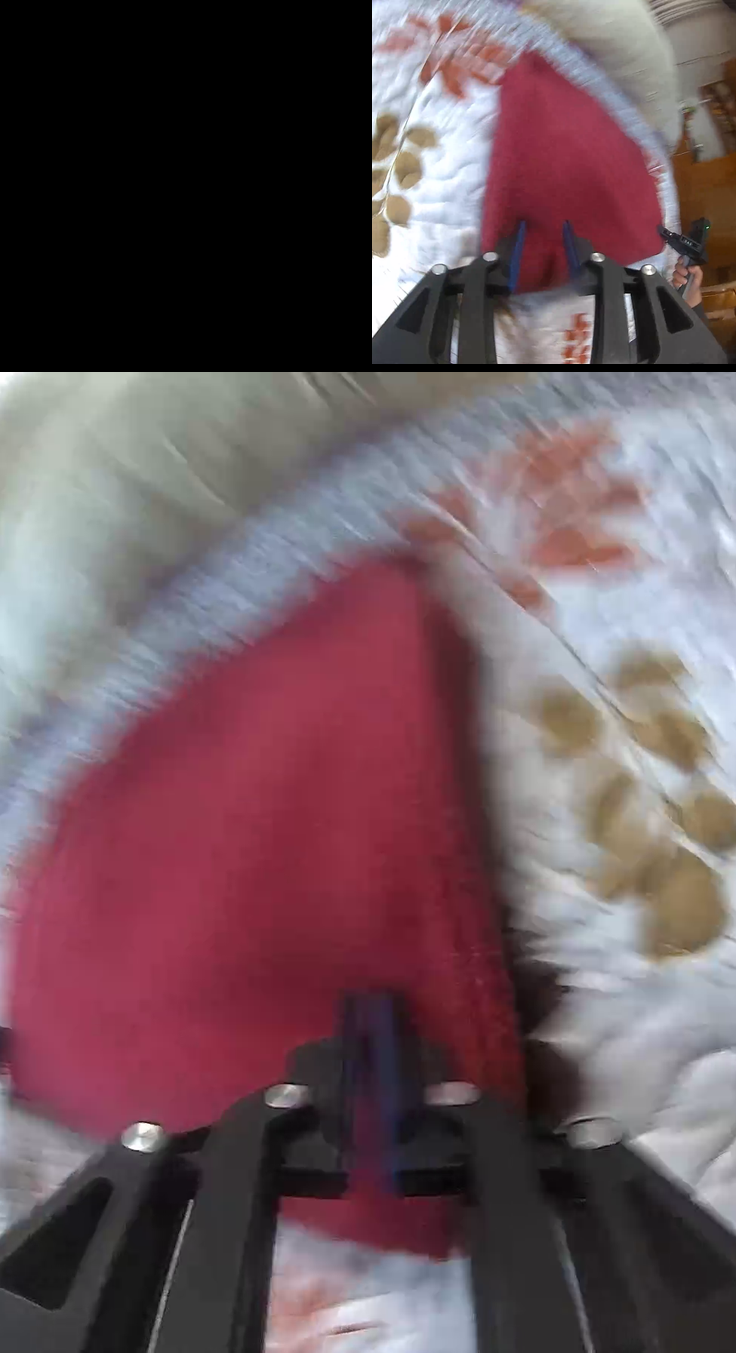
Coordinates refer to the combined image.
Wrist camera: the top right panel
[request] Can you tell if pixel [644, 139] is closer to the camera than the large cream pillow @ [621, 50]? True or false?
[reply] False
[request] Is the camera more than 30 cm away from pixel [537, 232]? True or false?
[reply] False
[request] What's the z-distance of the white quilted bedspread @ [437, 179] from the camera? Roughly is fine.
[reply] Looks like 9 cm.
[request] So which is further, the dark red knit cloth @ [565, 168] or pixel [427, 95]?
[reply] The dark red knit cloth @ [565, 168], I'd say.
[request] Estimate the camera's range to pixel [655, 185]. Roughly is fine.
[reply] It's 47 cm away.
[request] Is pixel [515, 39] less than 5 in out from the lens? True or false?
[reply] False
